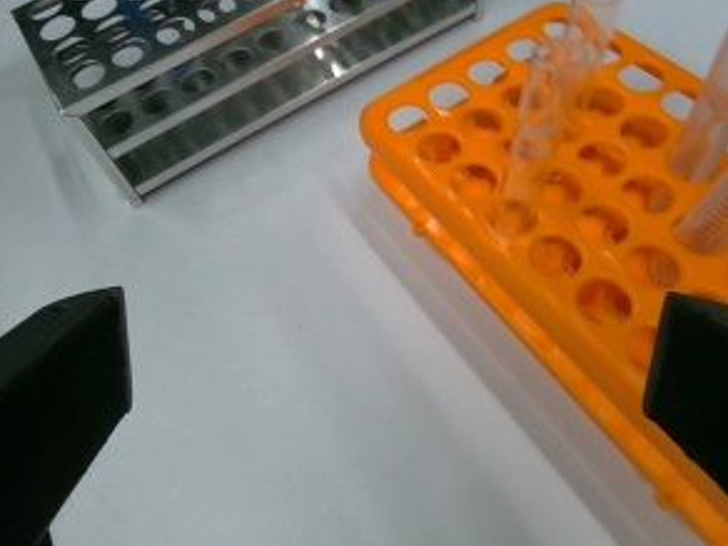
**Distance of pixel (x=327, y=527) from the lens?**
204 mm.

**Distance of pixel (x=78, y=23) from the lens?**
261 mm.

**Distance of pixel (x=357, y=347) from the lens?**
239 mm.

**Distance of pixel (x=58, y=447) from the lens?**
71 mm.

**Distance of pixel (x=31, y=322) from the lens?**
77 mm.

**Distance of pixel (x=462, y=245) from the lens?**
214 mm.

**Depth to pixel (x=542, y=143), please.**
170 mm.

